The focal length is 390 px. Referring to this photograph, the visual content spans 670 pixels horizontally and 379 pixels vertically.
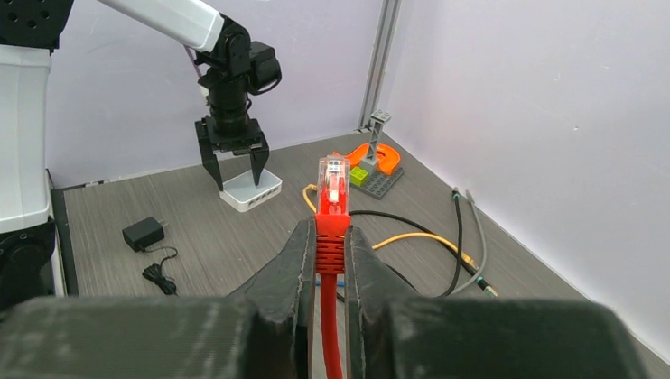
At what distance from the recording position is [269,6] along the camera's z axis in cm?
75.6

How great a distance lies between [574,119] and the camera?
2.052ft

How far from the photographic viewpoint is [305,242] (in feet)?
0.393

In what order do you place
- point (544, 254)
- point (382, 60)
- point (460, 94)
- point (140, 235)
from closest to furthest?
point (140, 235) → point (544, 254) → point (460, 94) → point (382, 60)

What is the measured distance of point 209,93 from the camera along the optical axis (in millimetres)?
587

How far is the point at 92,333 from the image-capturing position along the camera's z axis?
0.033m

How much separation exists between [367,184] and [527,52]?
376mm

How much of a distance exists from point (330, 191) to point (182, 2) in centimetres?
41.3

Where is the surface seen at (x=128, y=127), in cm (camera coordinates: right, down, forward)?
(-39.6, -11.9, 75.0)

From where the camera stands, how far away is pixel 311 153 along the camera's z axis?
88.5 cm

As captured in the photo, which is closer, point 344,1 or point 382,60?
point 344,1

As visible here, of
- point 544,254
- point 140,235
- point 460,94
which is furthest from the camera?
point 460,94

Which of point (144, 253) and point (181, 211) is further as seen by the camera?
point (181, 211)

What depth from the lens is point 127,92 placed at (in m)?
0.711

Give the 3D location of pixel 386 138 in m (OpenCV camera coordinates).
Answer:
(0.132, -0.132, 1.008)

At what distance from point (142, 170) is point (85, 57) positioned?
0.814 ft

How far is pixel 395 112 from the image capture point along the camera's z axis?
980 mm

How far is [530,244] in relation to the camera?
2.416ft

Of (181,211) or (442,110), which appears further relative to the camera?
(442,110)

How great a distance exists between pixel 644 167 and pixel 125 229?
77.8 centimetres

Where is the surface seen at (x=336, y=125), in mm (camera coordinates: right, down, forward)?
(4, -169, 1037)

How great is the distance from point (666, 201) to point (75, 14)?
924 millimetres

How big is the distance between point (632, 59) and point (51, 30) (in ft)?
2.311
